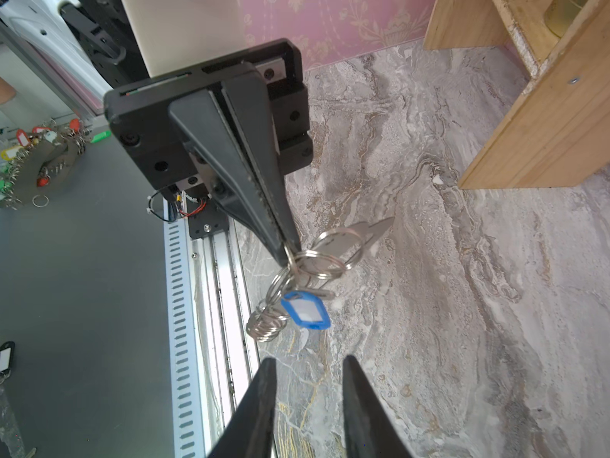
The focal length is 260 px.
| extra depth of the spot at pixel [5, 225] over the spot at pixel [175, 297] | 0.085 metres |
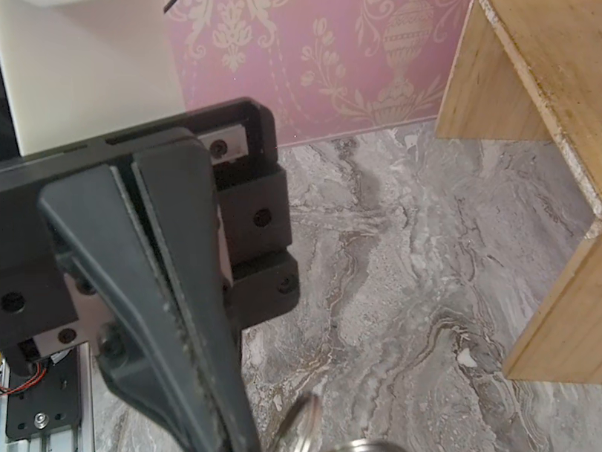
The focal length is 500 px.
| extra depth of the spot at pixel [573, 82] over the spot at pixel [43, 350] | 0.364 metres |
